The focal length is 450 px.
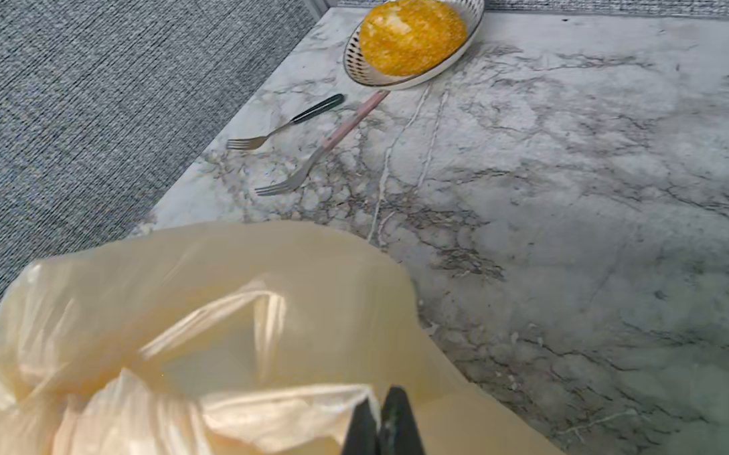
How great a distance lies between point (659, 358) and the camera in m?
0.312

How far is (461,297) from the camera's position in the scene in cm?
40.6

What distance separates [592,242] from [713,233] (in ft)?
0.278

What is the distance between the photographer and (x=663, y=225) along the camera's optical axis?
0.353 m

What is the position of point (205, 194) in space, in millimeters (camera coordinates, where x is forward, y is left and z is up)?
(683, 236, 50)

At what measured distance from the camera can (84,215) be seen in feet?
2.422

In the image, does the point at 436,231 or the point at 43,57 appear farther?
the point at 43,57

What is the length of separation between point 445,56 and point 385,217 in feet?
0.684

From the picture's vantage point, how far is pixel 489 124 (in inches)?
19.42

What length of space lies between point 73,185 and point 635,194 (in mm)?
760

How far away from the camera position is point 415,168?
0.513m

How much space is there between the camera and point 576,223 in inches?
15.33

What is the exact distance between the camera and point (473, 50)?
570mm

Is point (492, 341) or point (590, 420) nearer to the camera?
point (590, 420)

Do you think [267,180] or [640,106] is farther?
[267,180]

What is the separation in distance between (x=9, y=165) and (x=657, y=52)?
835 mm

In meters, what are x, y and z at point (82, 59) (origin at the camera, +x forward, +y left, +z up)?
(0.656, 0.415, 0.233)
